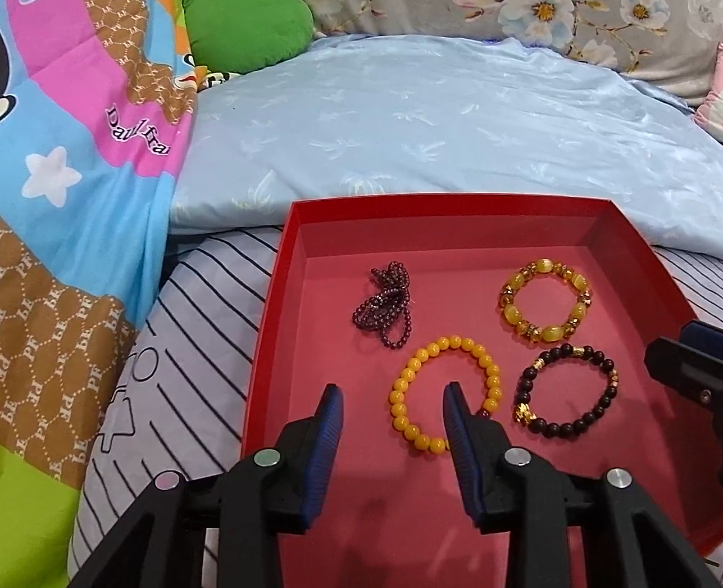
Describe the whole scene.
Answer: A red tray with four pieces of beaded jewellery, in yellow, gold and dark colours, rests on striped fabric. Behind it are pale blue bedding, a green cushion and a floral fabric, with a colourful patterned cloth on the left. Black gripper parts show at the bottom and right edges.
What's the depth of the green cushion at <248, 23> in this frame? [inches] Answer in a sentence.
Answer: It's roughly 22.6 in from the lens.
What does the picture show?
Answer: Black gripper fingers reach over a red tray holding several pieces of beaded jewellery.
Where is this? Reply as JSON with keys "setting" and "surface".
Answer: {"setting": "on what looks like a bed", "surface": "striped fabric"}
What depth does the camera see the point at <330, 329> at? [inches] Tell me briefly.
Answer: About 8.2 in.
